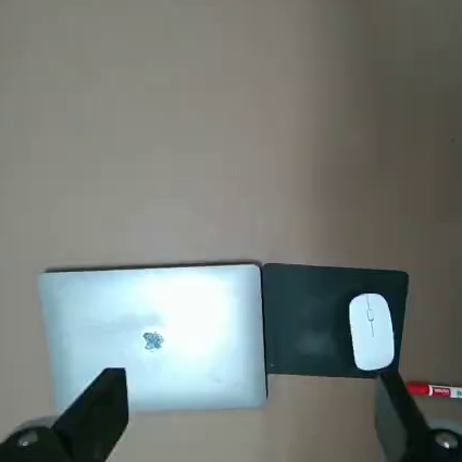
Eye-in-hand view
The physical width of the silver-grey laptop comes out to 0.208 m.
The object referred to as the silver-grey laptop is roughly 0.303 m long.
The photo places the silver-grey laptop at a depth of 0.589 m.
